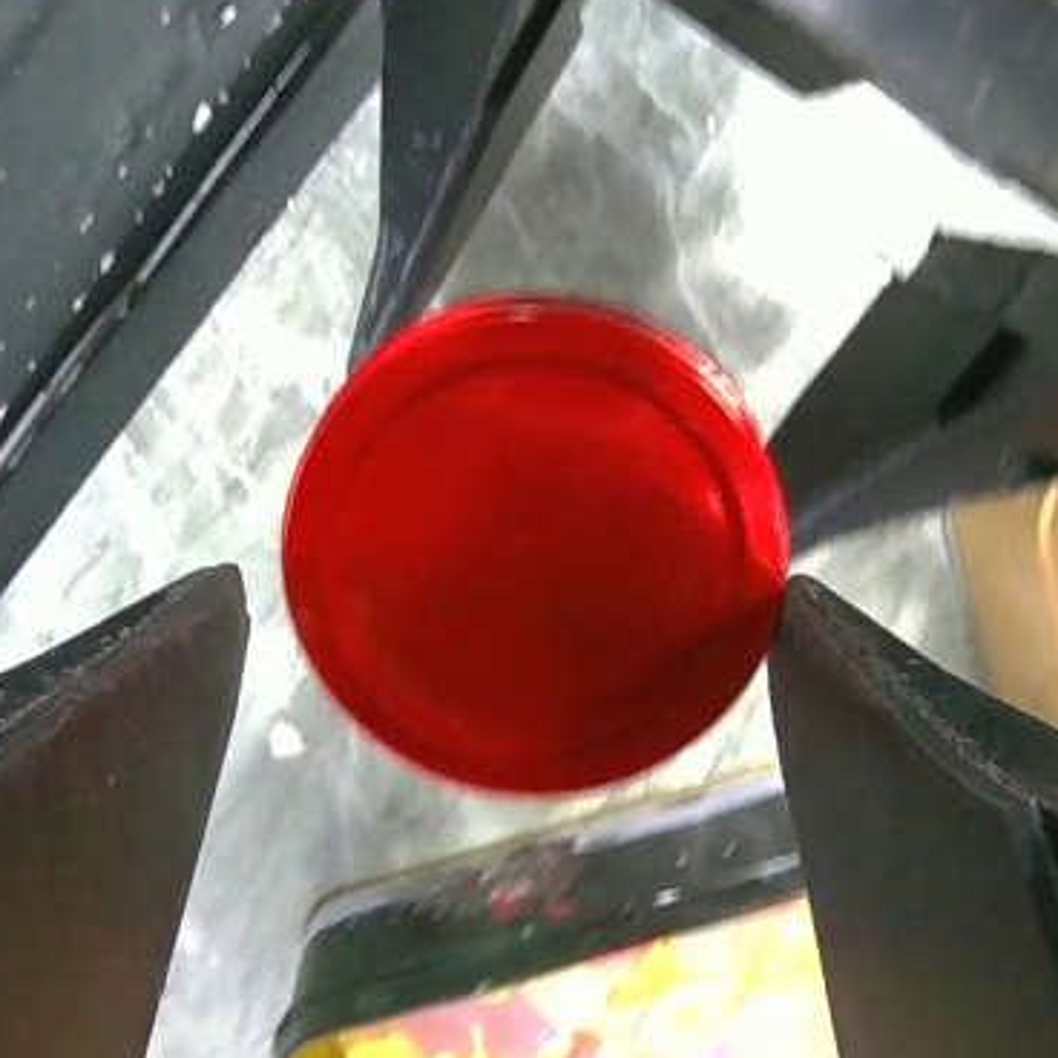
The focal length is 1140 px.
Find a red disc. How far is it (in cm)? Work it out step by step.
Location: (536, 524)
Endpoints: (300, 467), (774, 625)
Span in pixels = √((774 − 300)² + (625 − 467)²) = 500 px
Real span ≈ 6.1 cm
Depth = focal length × real span ÷ span in pixels = 1140 × 6.1 ÷ 500 = 13.9 cm
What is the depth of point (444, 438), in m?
0.13
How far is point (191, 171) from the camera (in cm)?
24.9
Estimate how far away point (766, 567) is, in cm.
13.8
